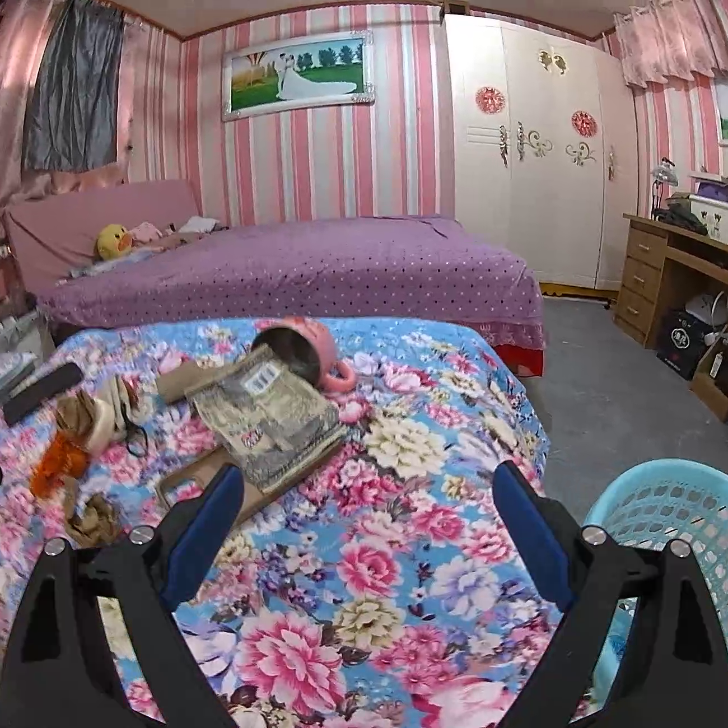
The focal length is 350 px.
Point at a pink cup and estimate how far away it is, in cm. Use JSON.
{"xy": [301, 342], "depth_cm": 31.9}
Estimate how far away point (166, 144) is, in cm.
217.2
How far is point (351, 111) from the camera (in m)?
2.275
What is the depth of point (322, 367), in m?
0.323
